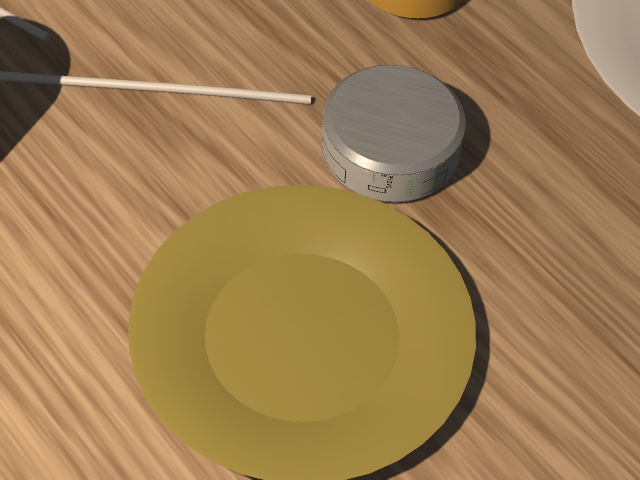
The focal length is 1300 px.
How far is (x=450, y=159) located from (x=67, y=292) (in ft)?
0.77

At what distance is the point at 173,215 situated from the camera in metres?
0.77

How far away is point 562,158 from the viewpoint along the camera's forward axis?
80.1cm

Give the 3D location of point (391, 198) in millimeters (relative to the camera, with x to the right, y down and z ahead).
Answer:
(42, -25, 769)

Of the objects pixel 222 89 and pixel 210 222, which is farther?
pixel 222 89

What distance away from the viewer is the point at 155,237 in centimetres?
75.6

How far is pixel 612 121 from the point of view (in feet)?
2.69

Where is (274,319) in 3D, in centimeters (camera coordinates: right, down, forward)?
(-2.5, 4.4, 72.3)

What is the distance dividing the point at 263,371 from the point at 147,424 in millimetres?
68

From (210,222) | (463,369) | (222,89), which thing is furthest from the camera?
(222,89)

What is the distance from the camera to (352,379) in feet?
2.31

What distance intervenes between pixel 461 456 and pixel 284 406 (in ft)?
0.32

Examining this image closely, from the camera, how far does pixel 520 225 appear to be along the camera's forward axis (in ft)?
2.53

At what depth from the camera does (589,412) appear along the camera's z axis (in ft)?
2.30

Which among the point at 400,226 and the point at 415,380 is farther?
the point at 400,226

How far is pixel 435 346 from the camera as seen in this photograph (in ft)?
2.32

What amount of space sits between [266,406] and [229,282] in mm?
81
